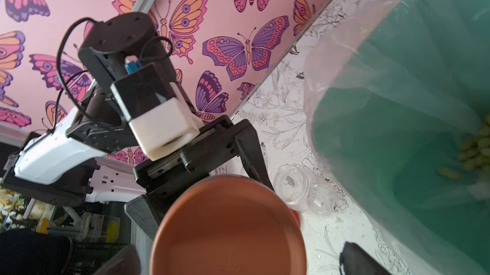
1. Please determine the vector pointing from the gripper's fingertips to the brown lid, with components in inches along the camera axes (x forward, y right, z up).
[0.4, -0.2, -0.3]
